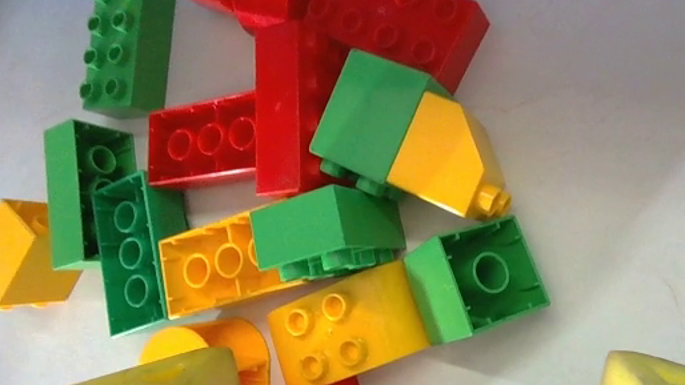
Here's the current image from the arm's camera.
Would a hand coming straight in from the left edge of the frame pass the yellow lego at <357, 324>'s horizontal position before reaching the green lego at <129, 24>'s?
no
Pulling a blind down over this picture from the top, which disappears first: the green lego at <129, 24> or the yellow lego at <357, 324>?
the green lego
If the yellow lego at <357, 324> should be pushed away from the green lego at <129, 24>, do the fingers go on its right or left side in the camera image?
left
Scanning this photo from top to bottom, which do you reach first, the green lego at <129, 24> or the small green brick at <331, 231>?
the green lego
